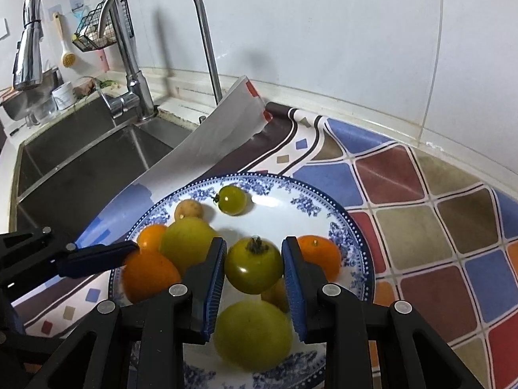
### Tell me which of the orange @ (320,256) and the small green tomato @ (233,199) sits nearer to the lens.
orange

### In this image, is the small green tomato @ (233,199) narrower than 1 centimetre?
nope

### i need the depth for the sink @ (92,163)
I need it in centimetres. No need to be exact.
38

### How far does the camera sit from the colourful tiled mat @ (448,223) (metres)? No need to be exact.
0.18

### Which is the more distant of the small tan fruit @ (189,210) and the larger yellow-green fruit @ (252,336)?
small tan fruit

